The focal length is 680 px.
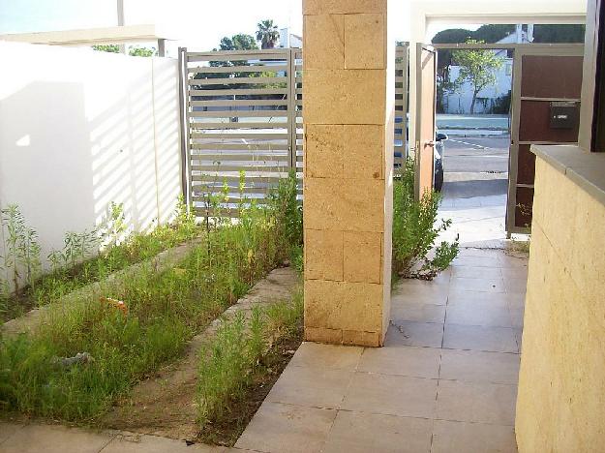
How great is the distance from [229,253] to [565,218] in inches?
193

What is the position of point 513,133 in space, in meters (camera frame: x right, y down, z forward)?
(2.70, -1.20, 8.65)

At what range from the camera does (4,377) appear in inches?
157

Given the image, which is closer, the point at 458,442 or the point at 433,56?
the point at 458,442

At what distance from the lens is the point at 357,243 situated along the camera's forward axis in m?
4.98

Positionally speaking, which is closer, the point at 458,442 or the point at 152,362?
the point at 458,442

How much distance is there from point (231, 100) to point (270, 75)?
666 mm

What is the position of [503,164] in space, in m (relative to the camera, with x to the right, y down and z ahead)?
(5.67, -1.76, 19.05)

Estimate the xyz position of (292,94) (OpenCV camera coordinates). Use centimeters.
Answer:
(-13, -177, 907)

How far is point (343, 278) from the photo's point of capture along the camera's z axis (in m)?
5.05

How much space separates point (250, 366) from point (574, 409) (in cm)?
288

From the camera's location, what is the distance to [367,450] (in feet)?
11.7

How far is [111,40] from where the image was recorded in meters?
10.5

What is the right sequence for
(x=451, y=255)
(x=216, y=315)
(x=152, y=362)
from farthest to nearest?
(x=451, y=255) > (x=216, y=315) > (x=152, y=362)

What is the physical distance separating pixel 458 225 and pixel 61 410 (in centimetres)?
728

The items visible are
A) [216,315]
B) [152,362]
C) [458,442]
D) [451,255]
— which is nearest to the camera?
[458,442]

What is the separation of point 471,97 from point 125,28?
3630 cm

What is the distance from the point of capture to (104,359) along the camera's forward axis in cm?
437

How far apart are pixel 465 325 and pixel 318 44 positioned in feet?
8.41

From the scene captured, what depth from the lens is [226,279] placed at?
21.4 feet

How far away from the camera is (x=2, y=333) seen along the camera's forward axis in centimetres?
498

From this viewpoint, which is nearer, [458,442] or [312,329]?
[458,442]

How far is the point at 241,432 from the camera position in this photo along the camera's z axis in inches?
149
